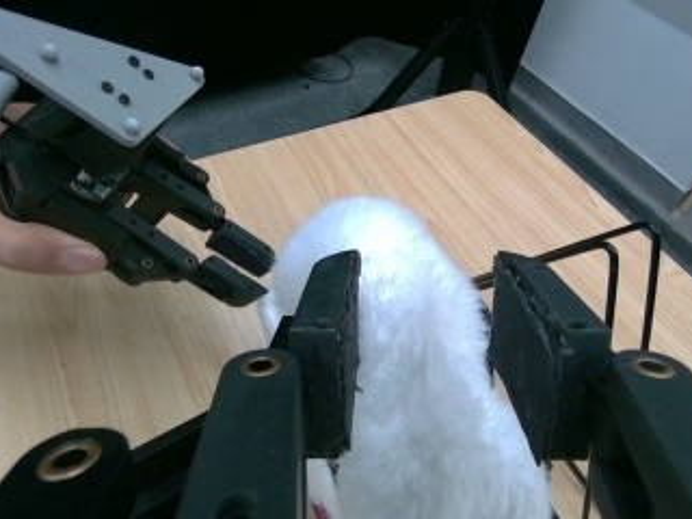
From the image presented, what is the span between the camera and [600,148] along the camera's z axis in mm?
1415

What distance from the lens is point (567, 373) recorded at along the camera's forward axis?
69mm

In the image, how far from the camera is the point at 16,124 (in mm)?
203

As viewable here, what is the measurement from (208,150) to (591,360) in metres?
1.41

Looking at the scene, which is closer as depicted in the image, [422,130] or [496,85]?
[422,130]

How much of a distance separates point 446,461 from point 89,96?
0.568 feet

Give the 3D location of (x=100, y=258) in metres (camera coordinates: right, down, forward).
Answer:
(-0.115, 0.000, 0.232)

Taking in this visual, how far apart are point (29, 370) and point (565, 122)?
62.55 inches

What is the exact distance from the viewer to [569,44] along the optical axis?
138.5 cm

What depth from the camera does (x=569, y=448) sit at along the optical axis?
7.3 centimetres

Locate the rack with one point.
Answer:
(621, 243)

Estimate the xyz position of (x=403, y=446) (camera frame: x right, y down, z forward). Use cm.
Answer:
(1.6, 5.0, 12.5)

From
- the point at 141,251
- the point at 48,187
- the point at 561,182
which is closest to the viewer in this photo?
the point at 48,187

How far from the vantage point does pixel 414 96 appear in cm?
164.0

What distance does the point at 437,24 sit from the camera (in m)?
1.54

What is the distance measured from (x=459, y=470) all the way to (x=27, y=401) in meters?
0.30

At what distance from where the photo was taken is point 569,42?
4.539ft

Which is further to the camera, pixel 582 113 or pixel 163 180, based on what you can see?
pixel 582 113
